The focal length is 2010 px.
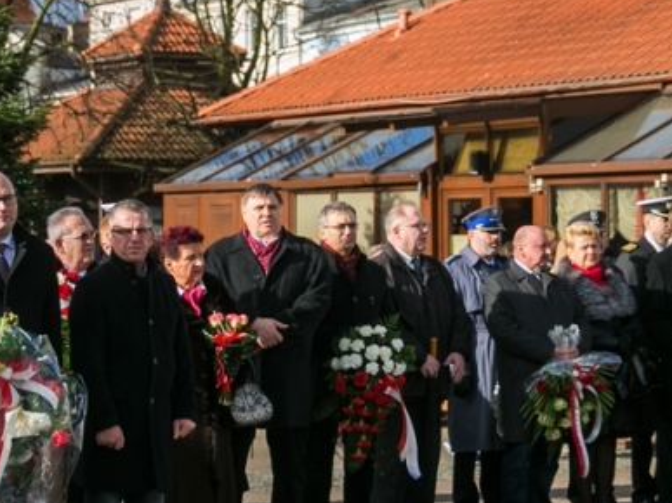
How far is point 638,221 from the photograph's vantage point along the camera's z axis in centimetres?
2048

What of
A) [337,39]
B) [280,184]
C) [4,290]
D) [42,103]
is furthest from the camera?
[337,39]

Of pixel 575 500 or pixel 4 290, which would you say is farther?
pixel 575 500

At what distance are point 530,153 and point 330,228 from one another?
11.2 m

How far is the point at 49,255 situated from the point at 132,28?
34129mm

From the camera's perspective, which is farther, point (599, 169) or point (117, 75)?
point (117, 75)

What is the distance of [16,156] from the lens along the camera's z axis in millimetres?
30980

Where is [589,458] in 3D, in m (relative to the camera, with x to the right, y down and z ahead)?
(1.63, 1.33, 13.01)

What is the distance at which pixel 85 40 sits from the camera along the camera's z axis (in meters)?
43.3

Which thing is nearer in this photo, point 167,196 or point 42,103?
point 167,196

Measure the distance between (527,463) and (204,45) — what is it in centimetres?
2988

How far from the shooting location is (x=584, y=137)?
72.1ft

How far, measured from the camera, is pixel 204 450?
34.2 feet

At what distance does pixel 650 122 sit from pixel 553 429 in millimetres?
9406

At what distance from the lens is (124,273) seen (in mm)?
9631

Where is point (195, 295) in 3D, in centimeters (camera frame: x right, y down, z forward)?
(-75, 24, 1075)

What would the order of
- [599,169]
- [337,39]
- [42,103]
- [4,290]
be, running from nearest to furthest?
[4,290] → [599,169] → [42,103] → [337,39]

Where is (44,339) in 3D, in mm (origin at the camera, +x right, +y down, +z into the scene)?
(-1311, 394, 9021)

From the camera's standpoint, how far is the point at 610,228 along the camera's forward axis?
20.8 metres

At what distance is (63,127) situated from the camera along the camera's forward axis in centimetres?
4275

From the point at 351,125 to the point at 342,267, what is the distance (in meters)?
14.4

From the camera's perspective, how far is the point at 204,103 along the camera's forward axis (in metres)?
40.4

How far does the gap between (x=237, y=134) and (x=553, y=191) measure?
10.3 metres
